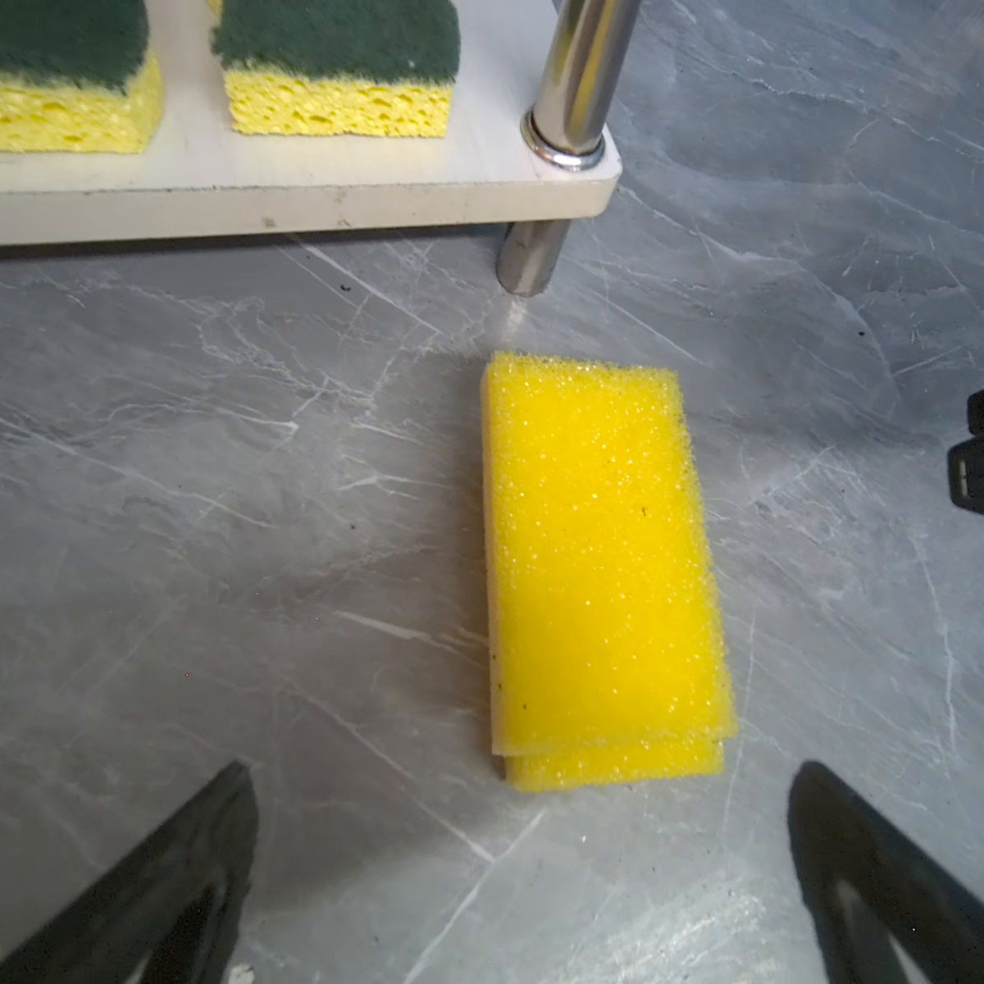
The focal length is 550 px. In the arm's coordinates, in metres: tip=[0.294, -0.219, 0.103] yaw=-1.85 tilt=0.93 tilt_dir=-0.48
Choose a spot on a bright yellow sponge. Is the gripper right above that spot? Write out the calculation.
Bright yellow sponge: at (608, 647)
Where the gripper would land: (445, 782)
Gap right in the picture ≈ 0.037 m
Gap up in the picture ≈ 0.033 m
Picture right, in the arm's axes = (cos(yaw), sin(yaw)) = (cos(-1.85), sin(-1.85)) = (-0.276, -0.961)
Picture up, in the arm's axes = (-sin(yaw), cos(yaw)) = (0.961, -0.276)
Move = gap right × picture right + gap up × picture up = 0.037 × (-0.276, -0.961) + 0.033 × (0.961, -0.276) = (0.022, -0.045) m
Goal = tip + move = (0.294, -0.219) + (0.022, -0.045) = (0.316, -0.264) m
Length of the move = √(0.022² + (-0.045)²) = 0.050 m
Lined up (within 0.02 m)? 0.050 ≥ 0.02, so no
